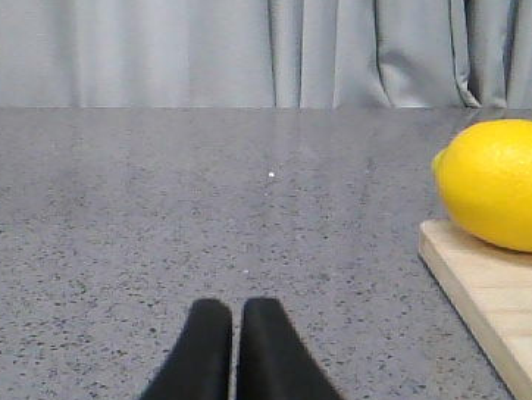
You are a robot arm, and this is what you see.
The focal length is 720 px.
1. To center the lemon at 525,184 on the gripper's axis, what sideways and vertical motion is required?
Shift 5.4 in right and 2.5 in down.
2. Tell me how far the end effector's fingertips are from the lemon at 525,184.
10.1 in, roughly.
